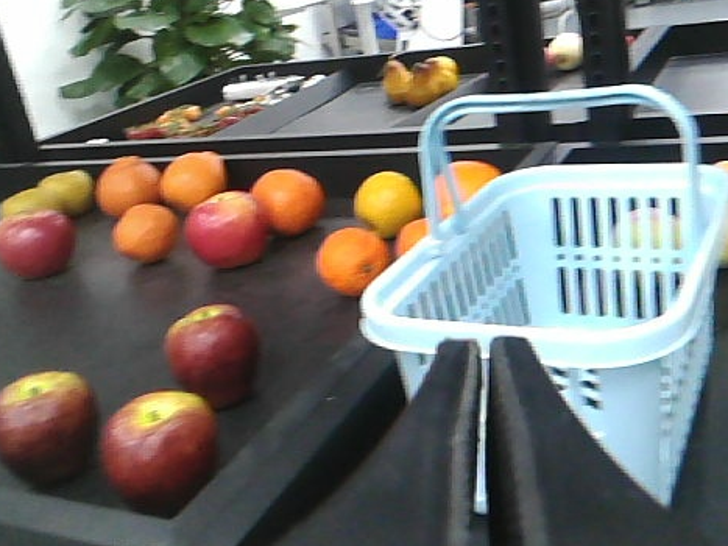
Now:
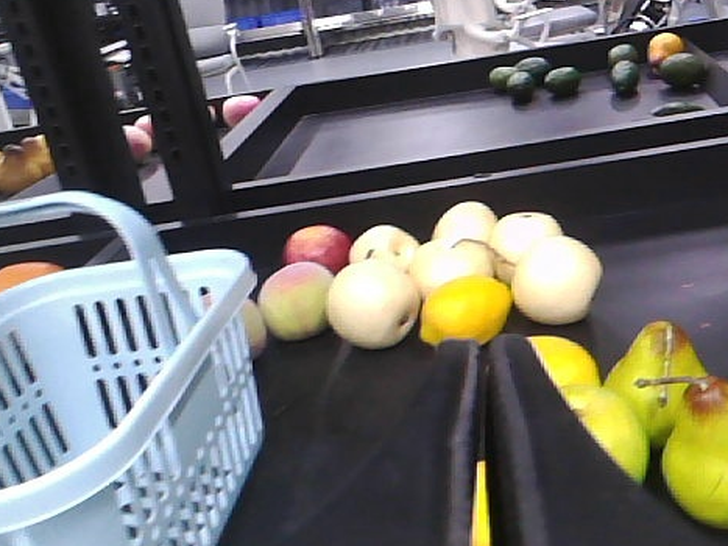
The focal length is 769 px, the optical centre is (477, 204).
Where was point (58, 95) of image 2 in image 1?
[503, 14]
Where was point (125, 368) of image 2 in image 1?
[586, 261]
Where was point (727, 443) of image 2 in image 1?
out of view
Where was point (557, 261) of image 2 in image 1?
out of view
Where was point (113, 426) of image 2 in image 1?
[563, 311]
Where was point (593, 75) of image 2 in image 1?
out of view
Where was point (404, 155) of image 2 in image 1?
out of view
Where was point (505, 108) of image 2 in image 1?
out of view
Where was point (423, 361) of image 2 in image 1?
out of view
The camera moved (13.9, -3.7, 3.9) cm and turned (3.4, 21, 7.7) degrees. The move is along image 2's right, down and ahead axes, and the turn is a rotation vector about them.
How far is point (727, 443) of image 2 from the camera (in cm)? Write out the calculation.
In image 1: out of view, so can't triangulate
Depth ≈ 44.3 cm
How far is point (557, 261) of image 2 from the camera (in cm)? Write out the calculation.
In image 1: out of view, so can't triangulate
Depth ≈ 69.6 cm
